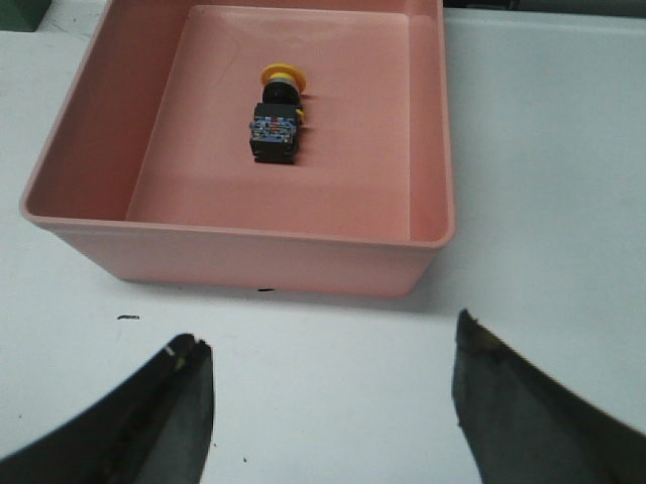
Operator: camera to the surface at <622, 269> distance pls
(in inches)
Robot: Its depth is about 14.1 inches.
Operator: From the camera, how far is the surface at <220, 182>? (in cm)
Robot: 39.5 centimeters, roughly.
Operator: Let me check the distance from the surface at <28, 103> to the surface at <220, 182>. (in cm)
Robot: ~20.0 centimeters
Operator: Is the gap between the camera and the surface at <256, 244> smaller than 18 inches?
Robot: Yep
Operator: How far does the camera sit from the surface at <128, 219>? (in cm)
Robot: Its depth is about 38.0 centimeters.
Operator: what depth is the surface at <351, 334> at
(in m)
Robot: 0.338 meters, roughly.
